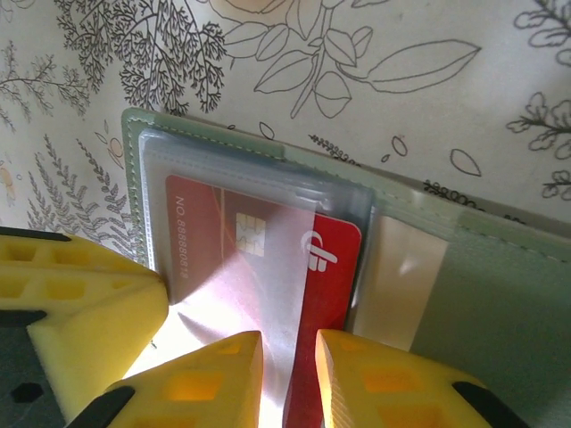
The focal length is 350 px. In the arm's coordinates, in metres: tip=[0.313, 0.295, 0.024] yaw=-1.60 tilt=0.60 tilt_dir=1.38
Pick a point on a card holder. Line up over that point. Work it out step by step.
Card holder: at (462, 287)
Going straight down, the gripper lands at: (299, 338)
Error right in the picture ≈ 0.037 m
Error up in the picture ≈ 0.026 m
Picture right, in the arm's axes = (cos(yaw), sin(yaw)) = (cos(-1.60), sin(-1.60)) = (-0.029, -1.000)
Picture up, in the arm's axes = (-sin(yaw), cos(yaw)) = (1.000, -0.029)
Move = error right × picture right + error up × picture up = 0.037 × (-0.029, -1.000) + 0.026 × (1.000, -0.029) = (0.025, -0.038) m
Goal = tip + move = (0.313, 0.295) + (0.025, -0.038) = (0.338, 0.257) m
Distance to move = √(0.025² + (-0.038)²) = 0.045 m
Lined up already (within 0.02 m)? 0.045 ≥ 0.02, so no
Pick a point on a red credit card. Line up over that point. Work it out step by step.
Red credit card: at (334, 242)
Going straight down, the gripper lands at: (299, 338)
Error right in the picture ≈ 0.009 m
Error up in the picture ≈ 0.030 m
Picture right, in the arm's axes = (cos(yaw), sin(yaw)) = (cos(-1.60), sin(-1.60)) = (-0.029, -1.000)
Picture up, in the arm's axes = (-sin(yaw), cos(yaw)) = (1.000, -0.029)
Move = error right × picture right + error up × picture up = 0.009 × (-0.029, -1.000) + 0.030 × (1.000, -0.029) = (0.030, -0.010) m
Goal = tip + move = (0.313, 0.295) + (0.030, -0.010) = (0.343, 0.285) m
Distance to move = √(0.030² + (-0.010)²) = 0.032 m
Lined up already (within 0.02 m)? 0.032 ≥ 0.02, so no
